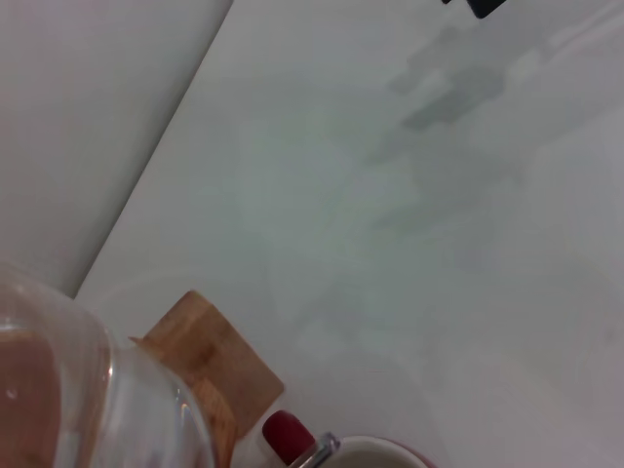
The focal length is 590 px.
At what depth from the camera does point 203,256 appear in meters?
0.436

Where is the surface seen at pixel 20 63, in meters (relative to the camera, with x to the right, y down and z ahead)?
(-0.180, -0.110, 0.380)

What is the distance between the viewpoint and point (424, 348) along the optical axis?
365 mm

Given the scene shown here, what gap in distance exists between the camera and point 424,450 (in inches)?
13.28

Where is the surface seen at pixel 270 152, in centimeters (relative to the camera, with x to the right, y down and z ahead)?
(-2.7, -6.6, 46.8)

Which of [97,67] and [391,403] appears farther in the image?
[97,67]

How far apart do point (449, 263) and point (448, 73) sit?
0.163 meters

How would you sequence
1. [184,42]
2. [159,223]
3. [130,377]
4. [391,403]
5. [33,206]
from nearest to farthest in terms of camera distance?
[130,377] < [391,403] < [33,206] < [159,223] < [184,42]

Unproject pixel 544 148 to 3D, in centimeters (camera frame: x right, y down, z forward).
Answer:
(16.4, -6.0, 41.1)

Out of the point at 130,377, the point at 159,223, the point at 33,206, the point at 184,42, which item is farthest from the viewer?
the point at 184,42

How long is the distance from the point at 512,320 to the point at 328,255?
126 millimetres

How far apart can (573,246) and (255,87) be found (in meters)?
0.281

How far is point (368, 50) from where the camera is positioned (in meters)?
0.495

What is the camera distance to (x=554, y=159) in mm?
406

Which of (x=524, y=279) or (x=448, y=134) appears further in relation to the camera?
(x=448, y=134)

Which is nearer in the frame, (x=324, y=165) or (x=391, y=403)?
(x=391, y=403)

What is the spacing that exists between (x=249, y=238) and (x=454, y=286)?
150 mm

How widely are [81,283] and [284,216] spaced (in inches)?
6.53

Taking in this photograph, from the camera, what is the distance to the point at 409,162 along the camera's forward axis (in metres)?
0.433

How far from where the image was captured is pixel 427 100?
17.91 inches

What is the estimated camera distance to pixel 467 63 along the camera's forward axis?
0.462m

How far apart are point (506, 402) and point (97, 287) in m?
0.294

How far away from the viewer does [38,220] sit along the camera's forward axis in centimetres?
41.5
